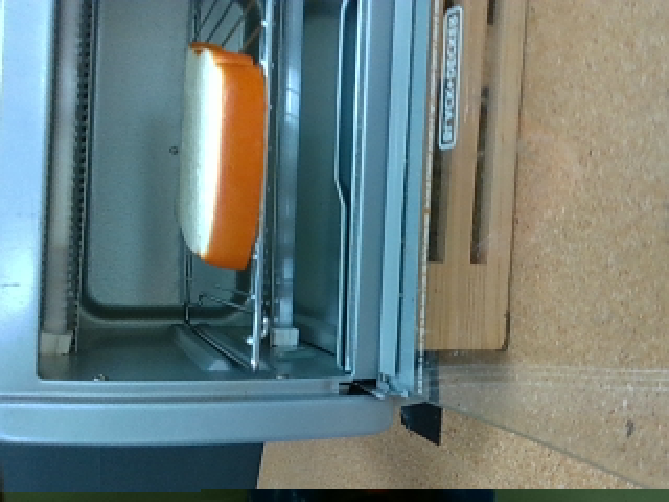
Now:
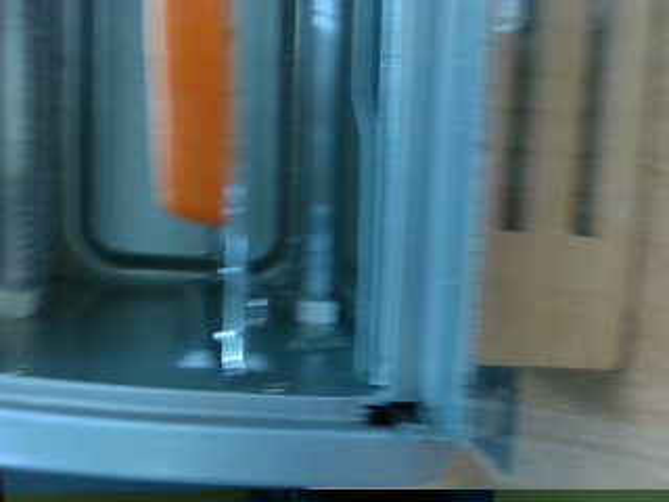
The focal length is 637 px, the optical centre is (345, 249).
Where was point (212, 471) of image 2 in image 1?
[245, 433]
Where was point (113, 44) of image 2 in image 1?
[99, 138]
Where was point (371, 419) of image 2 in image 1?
[344, 392]
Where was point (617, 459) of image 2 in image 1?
[509, 410]
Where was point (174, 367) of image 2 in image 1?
[206, 370]
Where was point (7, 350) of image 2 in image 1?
[76, 370]
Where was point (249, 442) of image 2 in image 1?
[269, 410]
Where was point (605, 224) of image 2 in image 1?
[486, 253]
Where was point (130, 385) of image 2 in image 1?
[183, 380]
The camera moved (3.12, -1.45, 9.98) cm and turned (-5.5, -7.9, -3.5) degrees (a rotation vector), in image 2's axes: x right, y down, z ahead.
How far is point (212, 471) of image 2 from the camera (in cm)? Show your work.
Same point in image 1: (245, 433)
Lens distortion: small
With the camera's turn undone = (245, 433) rotated by (5.5, 7.9, 3.5) degrees = (326, 363)
Parallax in x = 326 - 212 = 114 px
Pixels from centre = 326 - 345 = -19 px
Depth = (focal length * move right - pixels from centre * move ahead) / parallax = (637 * 3.12 - (-19) * 9.98) / 114 = (1987.44 - (-189.62)) / 114 = 2177.06 / 114 = 19.1 cm
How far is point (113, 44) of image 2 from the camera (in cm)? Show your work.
Same point in image 1: (99, 138)
Lens distortion: small
With the camera's turn undone = (99, 138) rotated by (5.5, 7.9, 3.5) degrees = (200, 68)
Parallax in x = 200 - 113 = 87 px
Pixels from centre = 200 - 345 = -145 px
Depth = (focal length * move right - pixels from centre * move ahead) / parallax = (637 * 3.12 - (-145) * 9.98) / 87 = (1987.44 - (-1447.1)) / 87 = 3434.54 / 87 = 39.5 cm
